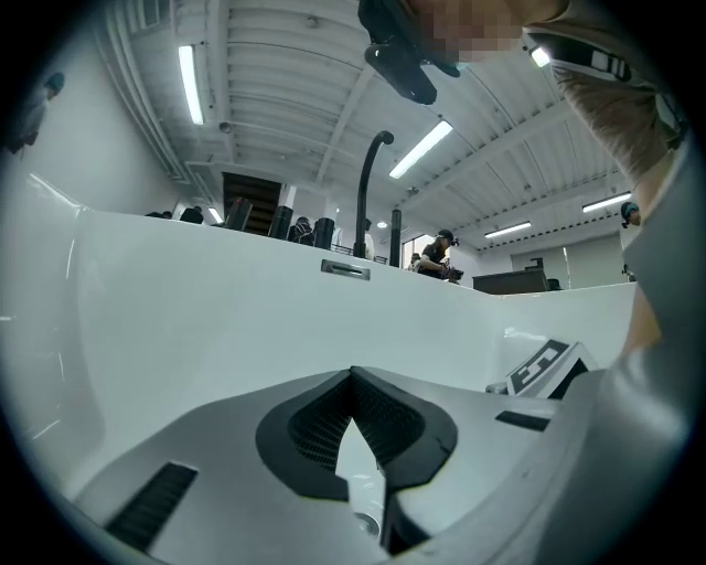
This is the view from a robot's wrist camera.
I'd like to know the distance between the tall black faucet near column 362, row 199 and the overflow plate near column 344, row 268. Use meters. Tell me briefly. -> Estimated: 0.22 m.
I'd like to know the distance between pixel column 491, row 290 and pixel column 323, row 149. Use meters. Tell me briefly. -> Estimated: 2.97 m.
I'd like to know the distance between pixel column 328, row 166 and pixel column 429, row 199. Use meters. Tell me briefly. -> Estimated: 2.20 m.
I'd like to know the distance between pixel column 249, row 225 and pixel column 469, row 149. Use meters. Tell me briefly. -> Estimated: 4.64 m.
